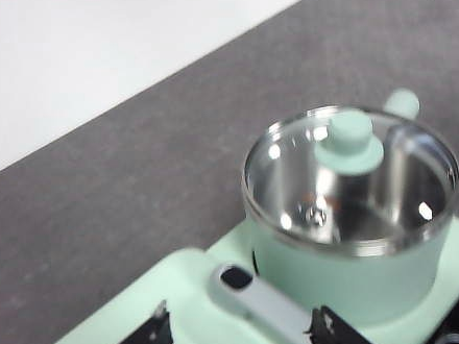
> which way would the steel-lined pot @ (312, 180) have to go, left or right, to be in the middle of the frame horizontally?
left
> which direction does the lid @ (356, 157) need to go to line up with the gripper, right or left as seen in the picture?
left
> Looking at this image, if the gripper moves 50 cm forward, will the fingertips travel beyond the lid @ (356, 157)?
yes
